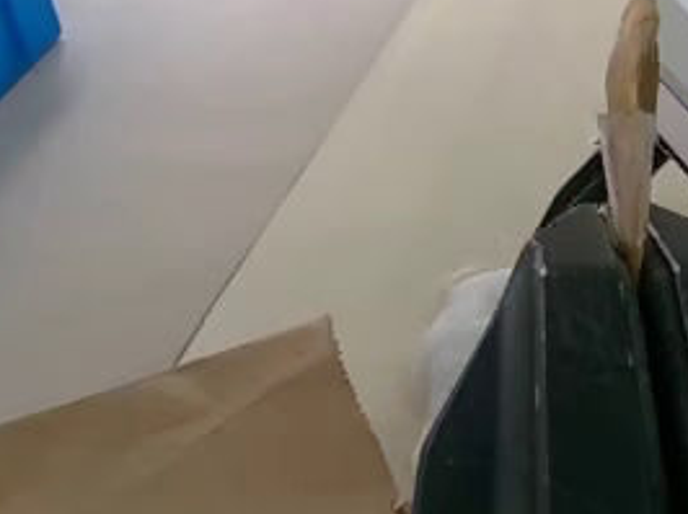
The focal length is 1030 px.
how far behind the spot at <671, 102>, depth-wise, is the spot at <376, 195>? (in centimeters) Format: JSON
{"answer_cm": 22.5}
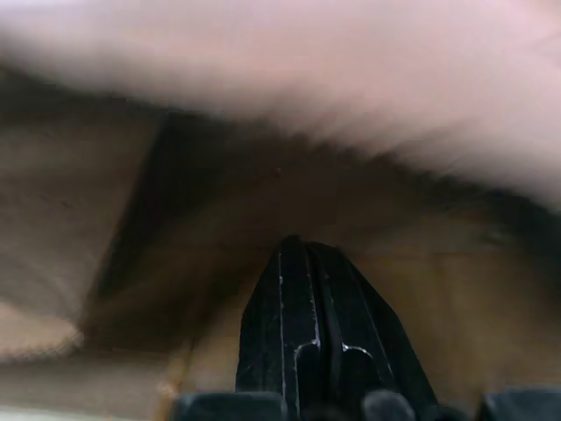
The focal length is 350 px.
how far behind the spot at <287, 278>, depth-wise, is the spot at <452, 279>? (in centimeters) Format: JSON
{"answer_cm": 2.8}
